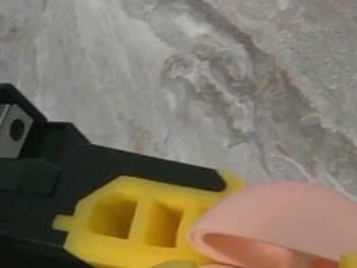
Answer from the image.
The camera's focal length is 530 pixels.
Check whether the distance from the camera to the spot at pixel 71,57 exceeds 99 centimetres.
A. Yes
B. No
B
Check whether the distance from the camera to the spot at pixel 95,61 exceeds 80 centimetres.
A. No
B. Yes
A
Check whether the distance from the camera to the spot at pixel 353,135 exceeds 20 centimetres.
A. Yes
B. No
A
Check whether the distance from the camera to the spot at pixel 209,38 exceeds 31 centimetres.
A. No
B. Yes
B
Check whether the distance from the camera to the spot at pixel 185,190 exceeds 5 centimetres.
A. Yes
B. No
A
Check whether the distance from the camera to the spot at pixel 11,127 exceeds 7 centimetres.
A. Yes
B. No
A
